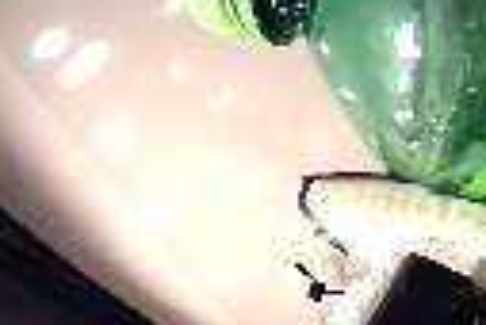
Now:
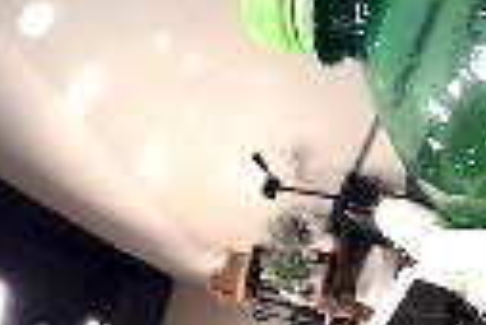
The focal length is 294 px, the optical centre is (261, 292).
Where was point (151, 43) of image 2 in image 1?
[204, 173]
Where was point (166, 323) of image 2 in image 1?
out of view
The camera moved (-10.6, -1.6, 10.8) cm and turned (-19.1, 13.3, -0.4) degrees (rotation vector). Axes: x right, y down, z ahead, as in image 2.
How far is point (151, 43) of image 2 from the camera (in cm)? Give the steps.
In image 1: (204, 173)
Lens distortion: too large to triangulate
Depth by eye ~ 74.2 cm
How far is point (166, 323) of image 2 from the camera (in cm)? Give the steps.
In image 1: out of view, so can't triangulate
Depth by eye ~ 587.4 cm
